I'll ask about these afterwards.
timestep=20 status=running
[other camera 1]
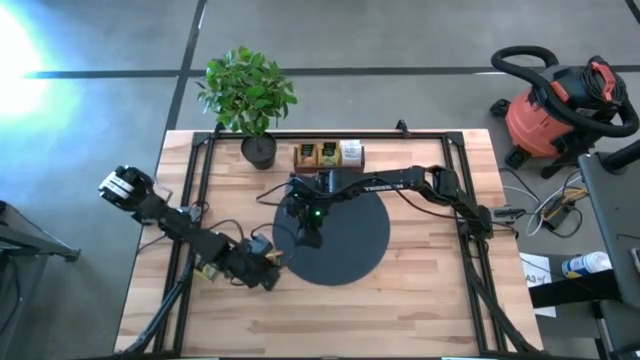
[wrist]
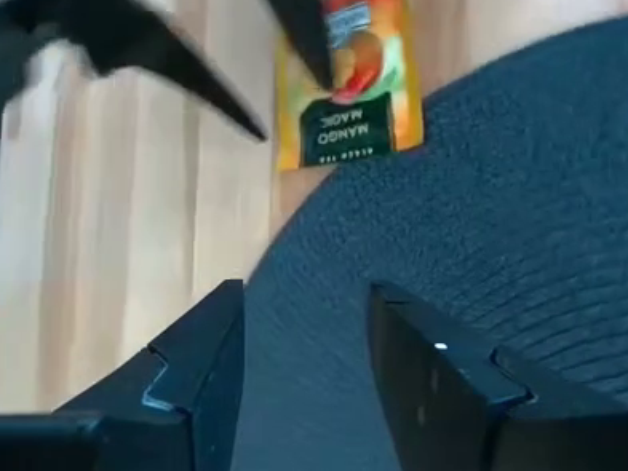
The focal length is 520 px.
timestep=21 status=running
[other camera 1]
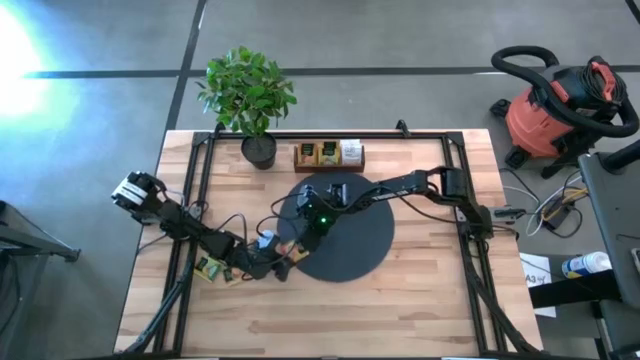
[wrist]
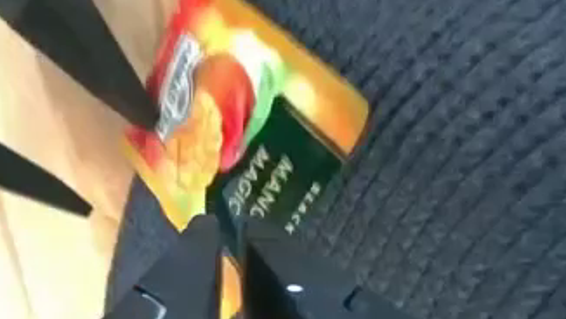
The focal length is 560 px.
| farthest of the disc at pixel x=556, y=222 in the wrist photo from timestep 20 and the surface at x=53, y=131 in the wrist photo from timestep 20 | the surface at x=53, y=131 in the wrist photo from timestep 20 |
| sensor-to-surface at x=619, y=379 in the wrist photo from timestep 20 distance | 16.8 cm |
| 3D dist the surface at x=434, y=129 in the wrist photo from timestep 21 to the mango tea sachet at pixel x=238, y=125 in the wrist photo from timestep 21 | 4.7 cm |
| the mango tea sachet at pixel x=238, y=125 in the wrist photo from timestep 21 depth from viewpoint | 14.9 cm |
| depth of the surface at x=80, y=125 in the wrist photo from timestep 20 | 30.5 cm |
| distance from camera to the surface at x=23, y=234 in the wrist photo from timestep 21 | 20.9 cm |
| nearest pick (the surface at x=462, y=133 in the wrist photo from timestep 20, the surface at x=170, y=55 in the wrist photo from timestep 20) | the surface at x=170, y=55 in the wrist photo from timestep 20 |
